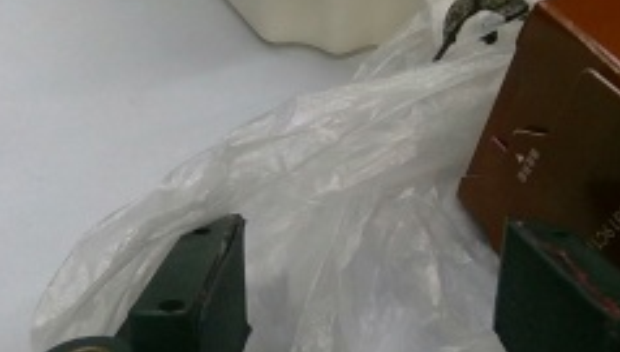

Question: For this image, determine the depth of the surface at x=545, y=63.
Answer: 9.0 centimetres.

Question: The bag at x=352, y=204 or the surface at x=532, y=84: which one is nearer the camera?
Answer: The surface at x=532, y=84.

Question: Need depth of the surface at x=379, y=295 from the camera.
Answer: 10.5 centimetres.

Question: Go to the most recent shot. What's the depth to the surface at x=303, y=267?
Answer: 11.0 centimetres.

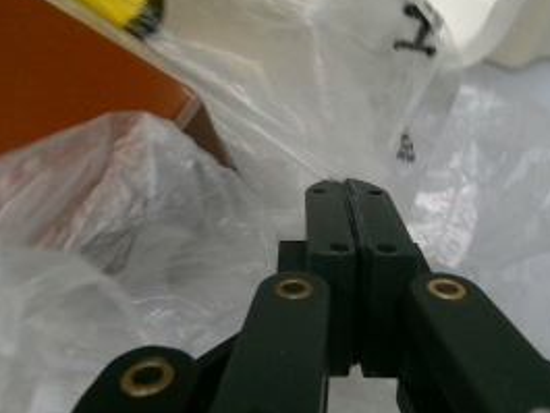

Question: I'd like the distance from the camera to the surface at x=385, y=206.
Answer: 8.9 centimetres.

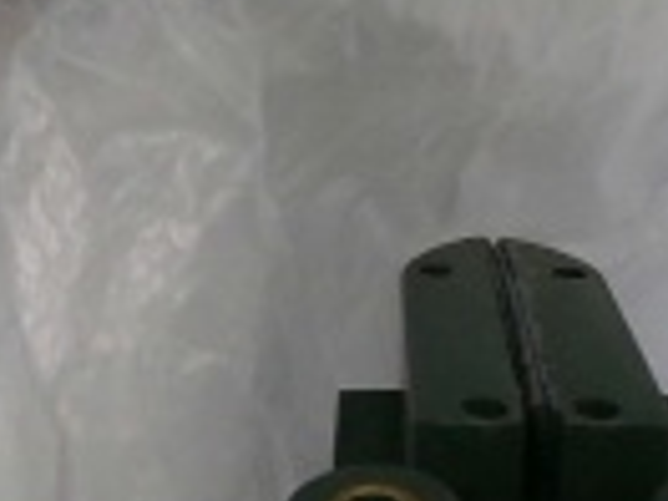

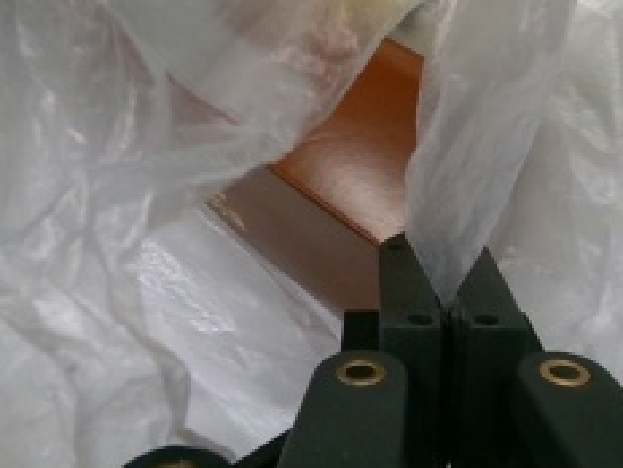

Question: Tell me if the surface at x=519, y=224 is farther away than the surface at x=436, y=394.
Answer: Yes.

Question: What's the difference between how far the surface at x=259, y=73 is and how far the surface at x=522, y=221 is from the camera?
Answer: 4.2 centimetres.

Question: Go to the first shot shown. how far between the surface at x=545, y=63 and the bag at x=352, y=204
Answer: 4.7 centimetres.

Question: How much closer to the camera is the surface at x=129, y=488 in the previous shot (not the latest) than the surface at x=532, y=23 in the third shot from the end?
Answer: 2.6 centimetres.

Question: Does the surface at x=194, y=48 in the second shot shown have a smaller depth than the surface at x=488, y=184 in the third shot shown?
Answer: No.

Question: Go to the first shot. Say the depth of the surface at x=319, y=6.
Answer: 15.9 centimetres.

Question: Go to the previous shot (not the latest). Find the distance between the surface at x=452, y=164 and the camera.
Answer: 11.6 centimetres.

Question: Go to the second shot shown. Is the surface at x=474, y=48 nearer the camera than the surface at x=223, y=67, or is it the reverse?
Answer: The surface at x=474, y=48.

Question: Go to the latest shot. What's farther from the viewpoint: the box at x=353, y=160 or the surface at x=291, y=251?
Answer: The surface at x=291, y=251.

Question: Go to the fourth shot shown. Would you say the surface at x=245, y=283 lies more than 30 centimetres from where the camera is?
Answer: No.

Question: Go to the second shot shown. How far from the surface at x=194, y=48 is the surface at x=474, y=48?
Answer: 9.3 centimetres.

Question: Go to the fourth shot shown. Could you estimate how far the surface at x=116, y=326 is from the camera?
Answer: 16.3 centimetres.

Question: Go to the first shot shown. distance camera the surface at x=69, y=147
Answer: 14.8 centimetres.

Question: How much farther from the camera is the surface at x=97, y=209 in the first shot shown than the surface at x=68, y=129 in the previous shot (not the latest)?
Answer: 2.0 centimetres.

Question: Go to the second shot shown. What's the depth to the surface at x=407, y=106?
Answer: 13.1 centimetres.

